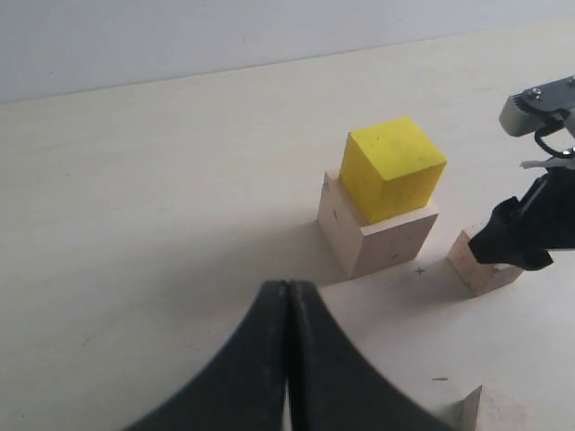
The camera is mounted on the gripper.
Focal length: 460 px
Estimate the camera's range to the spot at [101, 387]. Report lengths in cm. 38.2 centimeters
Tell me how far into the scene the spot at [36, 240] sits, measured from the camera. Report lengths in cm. 46.1 centimeters
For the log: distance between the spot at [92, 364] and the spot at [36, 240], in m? 0.149 meters
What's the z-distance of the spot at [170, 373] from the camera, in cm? 39.1 centimeters
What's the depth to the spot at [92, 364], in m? 0.392 meters
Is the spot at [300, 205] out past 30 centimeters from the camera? yep
